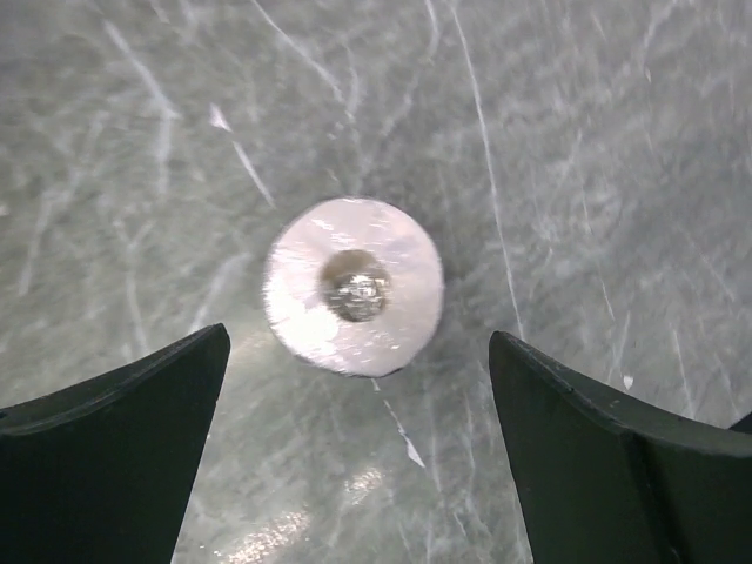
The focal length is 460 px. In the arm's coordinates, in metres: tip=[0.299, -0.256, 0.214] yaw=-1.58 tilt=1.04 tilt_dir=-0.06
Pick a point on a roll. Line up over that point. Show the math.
Roll: pixel (353, 286)
Spot straight below the gripper: (349, 347)
Error right in the image ≈ 0.002 m
Error up in the image ≈ 0.033 m
Image right, in the arm's axes = (cos(yaw), sin(yaw)) = (cos(-1.58), sin(-1.58)) = (-0.009, -1.000)
Image up, in the arm's axes = (-sin(yaw), cos(yaw)) = (1.000, -0.009)
Move = error right * image right + error up * image up = 0.002 * (-0.009, -1.000) + 0.033 * (1.000, -0.009) = (0.033, -0.002) m
Target = tip + move = (0.299, -0.256) + (0.033, -0.002) = (0.332, -0.258) m
Length of the move = sqrt(0.033^2 + (-0.002)^2) = 0.033 m
Lined up already (within 0.02 m)? 0.033 >= 0.02, so no
